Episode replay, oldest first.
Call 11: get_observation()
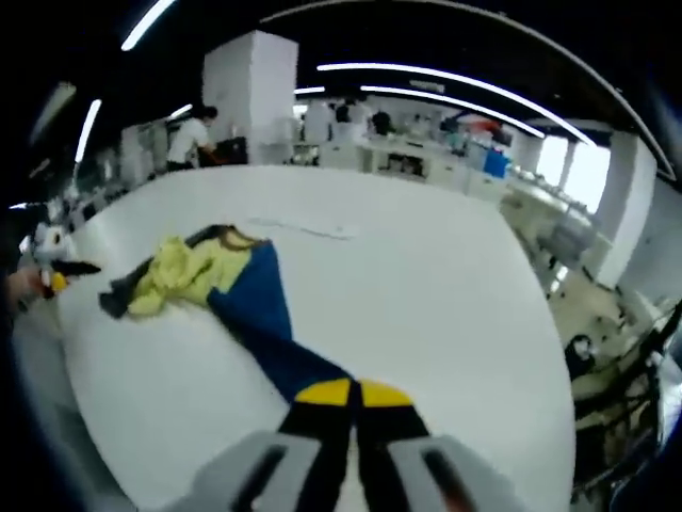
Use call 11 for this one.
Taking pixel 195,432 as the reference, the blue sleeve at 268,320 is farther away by 126 millimeters.
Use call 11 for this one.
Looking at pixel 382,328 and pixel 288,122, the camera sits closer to pixel 382,328.
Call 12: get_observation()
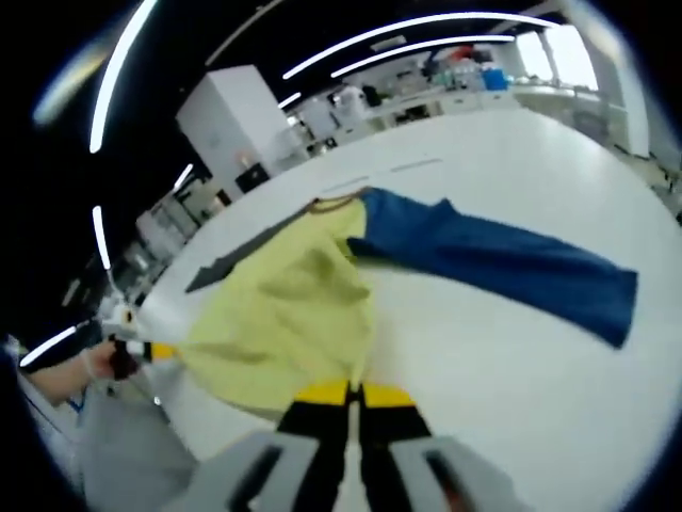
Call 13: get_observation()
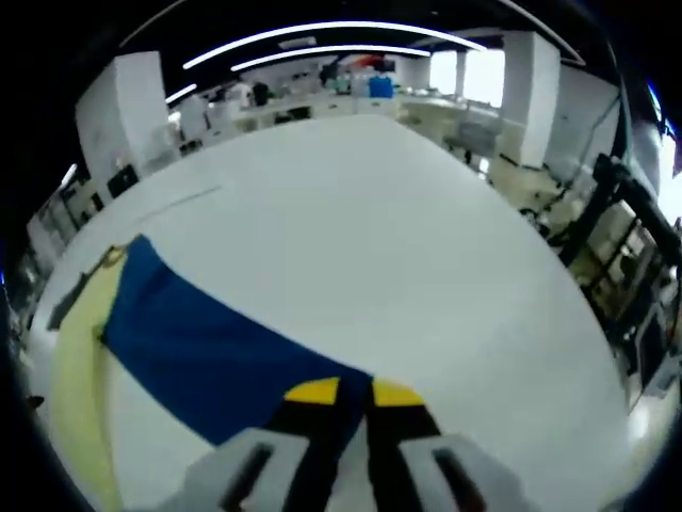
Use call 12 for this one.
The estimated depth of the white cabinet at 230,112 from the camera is 1919 millimeters.
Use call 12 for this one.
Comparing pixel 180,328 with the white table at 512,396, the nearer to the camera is the white table at 512,396.
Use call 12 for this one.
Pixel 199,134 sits 2161 millimeters from the camera.
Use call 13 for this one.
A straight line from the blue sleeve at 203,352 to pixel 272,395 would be 68 millimeters long.
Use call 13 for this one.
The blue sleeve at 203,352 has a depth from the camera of 135 millimeters.
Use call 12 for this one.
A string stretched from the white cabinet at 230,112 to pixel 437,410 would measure 3171 millimeters.
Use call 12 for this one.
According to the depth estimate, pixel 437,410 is 118 millimeters from the camera.
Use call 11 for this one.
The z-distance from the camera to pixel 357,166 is 2322 millimeters.
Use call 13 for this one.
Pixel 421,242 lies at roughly 202 millimeters from the camera.
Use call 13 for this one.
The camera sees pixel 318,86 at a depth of 3993 millimeters.
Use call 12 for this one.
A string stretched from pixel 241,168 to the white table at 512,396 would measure 3214 millimeters.
